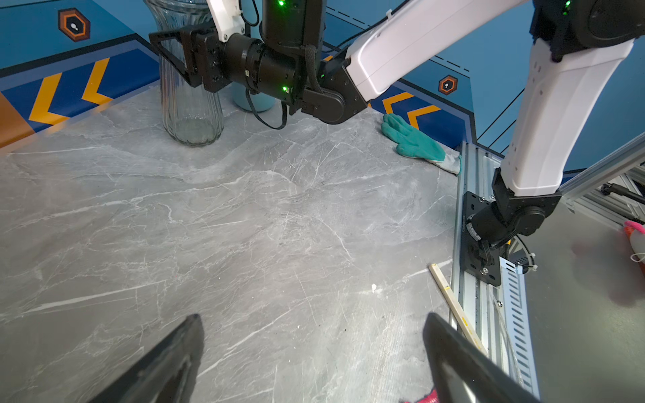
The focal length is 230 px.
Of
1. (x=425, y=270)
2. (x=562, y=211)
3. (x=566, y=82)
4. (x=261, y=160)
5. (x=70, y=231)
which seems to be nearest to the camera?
(x=566, y=82)

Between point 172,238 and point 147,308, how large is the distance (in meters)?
0.087

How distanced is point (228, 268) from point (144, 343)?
11.3 centimetres

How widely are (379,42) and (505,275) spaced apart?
446mm

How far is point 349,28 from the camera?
62.0cm

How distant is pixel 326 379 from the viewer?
0.890 feet

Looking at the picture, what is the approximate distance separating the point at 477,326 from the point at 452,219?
0.191 meters

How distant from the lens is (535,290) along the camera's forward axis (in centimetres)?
41.7

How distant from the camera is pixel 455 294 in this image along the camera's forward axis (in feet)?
1.235

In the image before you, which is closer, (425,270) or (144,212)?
(144,212)

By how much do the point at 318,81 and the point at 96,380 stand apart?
38.7 cm

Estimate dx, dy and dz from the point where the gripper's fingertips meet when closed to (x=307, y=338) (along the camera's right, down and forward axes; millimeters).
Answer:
(-8, 119, 198)

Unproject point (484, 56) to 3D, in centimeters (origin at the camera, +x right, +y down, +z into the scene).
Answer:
(40.1, -31.0, 53.0)

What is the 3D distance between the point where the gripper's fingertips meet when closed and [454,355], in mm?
51

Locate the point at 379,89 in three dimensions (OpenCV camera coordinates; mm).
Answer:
(77, -120, 268)

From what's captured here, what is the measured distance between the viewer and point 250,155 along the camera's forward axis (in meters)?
0.447

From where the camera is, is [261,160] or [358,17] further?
[358,17]

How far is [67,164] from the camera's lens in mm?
354

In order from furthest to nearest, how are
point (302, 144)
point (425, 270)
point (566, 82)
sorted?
point (302, 144)
point (425, 270)
point (566, 82)

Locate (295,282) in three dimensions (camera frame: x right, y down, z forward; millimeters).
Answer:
(-28, 116, 327)

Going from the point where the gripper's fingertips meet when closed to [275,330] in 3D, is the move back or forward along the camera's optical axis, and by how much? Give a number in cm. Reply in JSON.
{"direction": "forward", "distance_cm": 19.4}

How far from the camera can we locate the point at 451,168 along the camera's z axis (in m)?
0.562

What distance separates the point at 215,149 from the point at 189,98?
9.2 cm

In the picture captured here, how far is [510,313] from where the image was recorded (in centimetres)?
37.9

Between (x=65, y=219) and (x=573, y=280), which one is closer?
(x=65, y=219)

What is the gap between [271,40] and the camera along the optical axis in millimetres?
253

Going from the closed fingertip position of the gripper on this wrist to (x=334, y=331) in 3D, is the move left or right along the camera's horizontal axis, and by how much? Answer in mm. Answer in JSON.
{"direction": "right", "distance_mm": 27}
